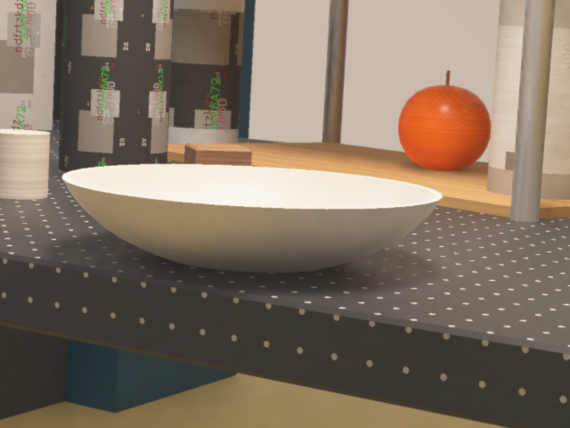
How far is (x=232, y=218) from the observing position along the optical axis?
519 millimetres

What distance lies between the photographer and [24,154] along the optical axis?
0.751m

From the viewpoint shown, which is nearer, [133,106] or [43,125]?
[133,106]

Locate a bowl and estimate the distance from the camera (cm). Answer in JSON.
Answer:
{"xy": [248, 226], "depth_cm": 52.2}

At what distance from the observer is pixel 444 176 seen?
94.3 cm

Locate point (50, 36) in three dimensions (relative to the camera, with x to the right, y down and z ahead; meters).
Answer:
(-0.202, -0.153, 1.229)

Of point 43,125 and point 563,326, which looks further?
point 43,125

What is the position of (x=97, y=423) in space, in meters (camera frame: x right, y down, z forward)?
(-0.393, 0.440, 2.988)

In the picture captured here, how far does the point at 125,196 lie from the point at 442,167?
471 millimetres

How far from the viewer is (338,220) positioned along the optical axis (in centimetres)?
52.7

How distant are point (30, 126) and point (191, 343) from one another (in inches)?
28.97

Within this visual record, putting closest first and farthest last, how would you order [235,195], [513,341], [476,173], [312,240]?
1. [513,341]
2. [312,240]
3. [235,195]
4. [476,173]

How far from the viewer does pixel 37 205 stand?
732 millimetres

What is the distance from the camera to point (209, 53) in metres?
1.140

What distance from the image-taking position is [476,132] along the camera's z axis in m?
0.960

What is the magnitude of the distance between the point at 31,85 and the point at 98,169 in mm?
623

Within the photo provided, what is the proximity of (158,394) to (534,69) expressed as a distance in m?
2.521

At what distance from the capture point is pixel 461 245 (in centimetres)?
66.8
